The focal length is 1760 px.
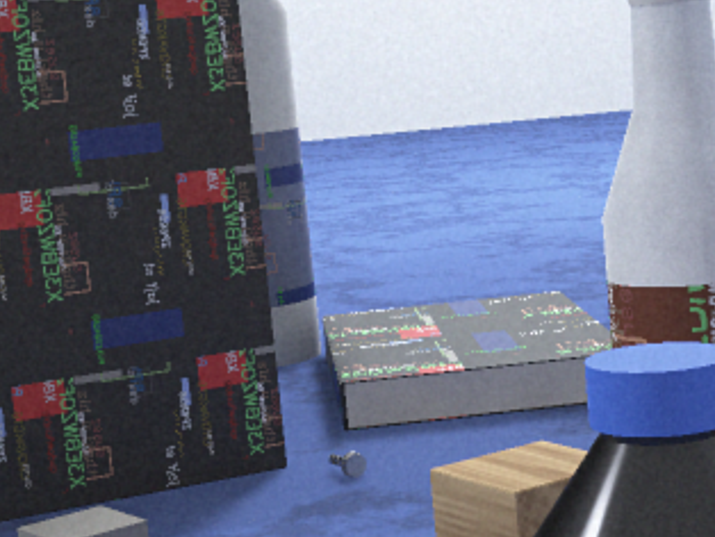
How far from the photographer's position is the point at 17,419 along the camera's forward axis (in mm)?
839

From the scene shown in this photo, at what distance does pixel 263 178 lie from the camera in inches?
45.50

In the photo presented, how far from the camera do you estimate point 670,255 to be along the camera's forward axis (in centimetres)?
61.6

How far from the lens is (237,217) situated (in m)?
0.869

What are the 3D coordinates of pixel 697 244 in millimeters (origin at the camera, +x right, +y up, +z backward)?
(119, 8, -614)

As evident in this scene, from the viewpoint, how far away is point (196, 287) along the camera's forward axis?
0.865 m

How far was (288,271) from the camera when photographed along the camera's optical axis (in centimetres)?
117.0

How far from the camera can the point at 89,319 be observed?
847 millimetres

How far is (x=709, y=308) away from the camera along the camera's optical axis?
2.023 ft

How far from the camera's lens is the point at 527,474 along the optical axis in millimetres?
626
